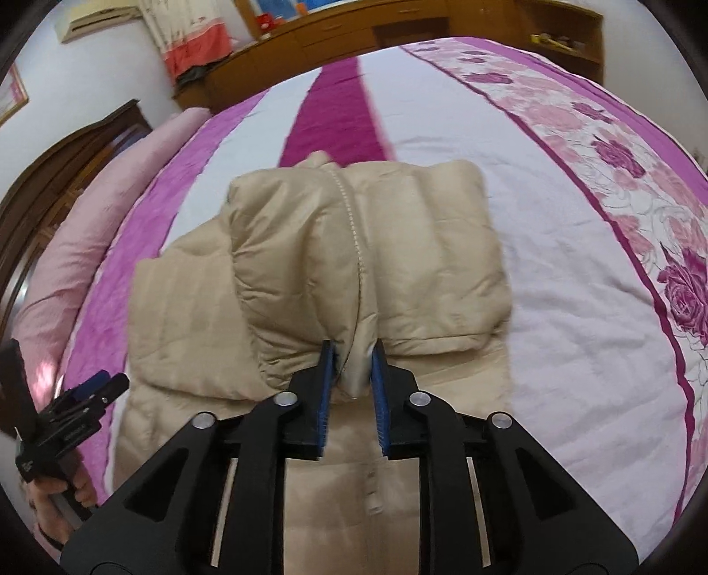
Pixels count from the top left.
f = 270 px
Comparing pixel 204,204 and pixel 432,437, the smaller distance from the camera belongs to pixel 432,437.
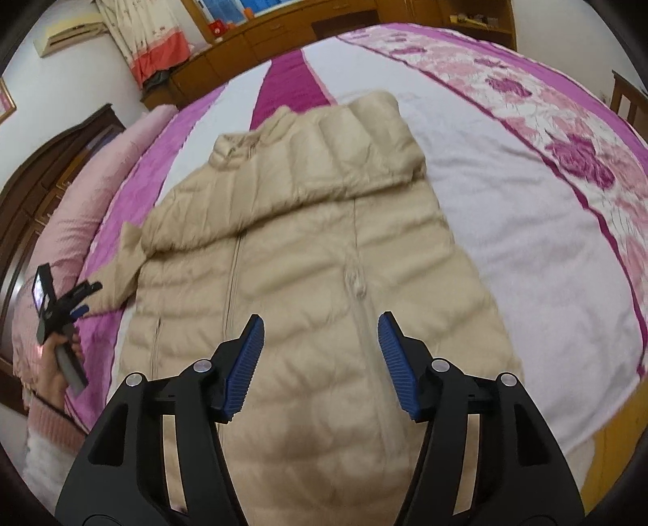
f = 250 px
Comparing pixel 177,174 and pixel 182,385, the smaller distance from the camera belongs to pixel 182,385.
